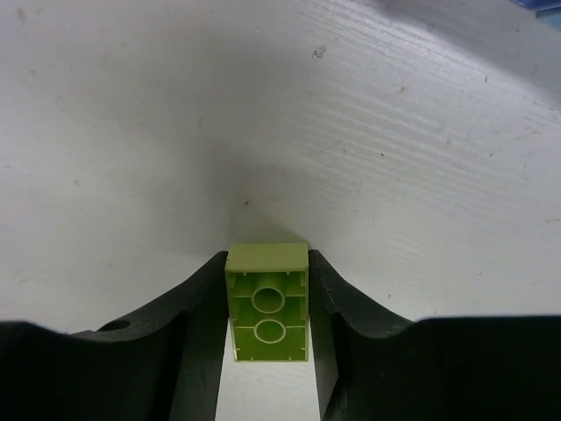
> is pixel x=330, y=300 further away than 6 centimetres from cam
yes
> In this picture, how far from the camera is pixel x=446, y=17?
around 11 centimetres
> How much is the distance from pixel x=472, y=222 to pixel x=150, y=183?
around 14 centimetres
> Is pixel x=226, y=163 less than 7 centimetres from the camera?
no
